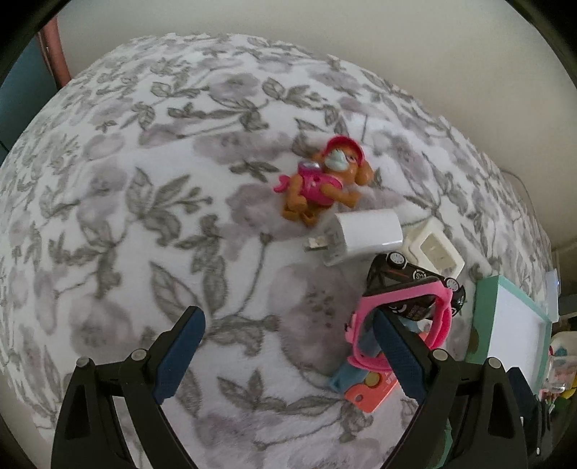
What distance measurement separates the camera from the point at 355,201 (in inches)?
5.41

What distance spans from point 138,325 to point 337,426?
0.513 ft

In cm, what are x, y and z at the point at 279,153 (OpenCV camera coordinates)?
(-0.6, -8.0, 17.5)

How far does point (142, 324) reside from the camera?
0.396 ft

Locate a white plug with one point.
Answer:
[360, 236]

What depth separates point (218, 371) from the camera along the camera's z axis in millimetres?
121

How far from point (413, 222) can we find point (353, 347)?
12.3cm

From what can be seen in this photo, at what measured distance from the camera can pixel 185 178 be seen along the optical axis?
0.157m

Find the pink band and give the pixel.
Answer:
(402,296)

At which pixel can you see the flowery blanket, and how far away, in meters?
(144, 217), 0.143 meters

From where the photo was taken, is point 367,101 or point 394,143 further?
point 367,101

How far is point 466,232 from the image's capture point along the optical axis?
187 mm

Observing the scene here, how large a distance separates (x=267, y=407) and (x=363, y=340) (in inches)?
3.00

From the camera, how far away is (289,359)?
0.130 m

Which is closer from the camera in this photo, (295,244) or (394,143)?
(295,244)

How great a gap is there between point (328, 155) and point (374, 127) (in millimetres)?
103

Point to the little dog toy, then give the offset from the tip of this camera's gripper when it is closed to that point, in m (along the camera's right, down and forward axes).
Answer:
(324, 180), offset (0.026, -0.081, 0.016)

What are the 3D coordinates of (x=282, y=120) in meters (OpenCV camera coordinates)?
(-0.005, -0.125, 0.192)

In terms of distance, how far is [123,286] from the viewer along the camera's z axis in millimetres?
125

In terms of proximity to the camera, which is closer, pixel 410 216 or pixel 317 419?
pixel 317 419

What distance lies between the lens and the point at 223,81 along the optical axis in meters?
0.206
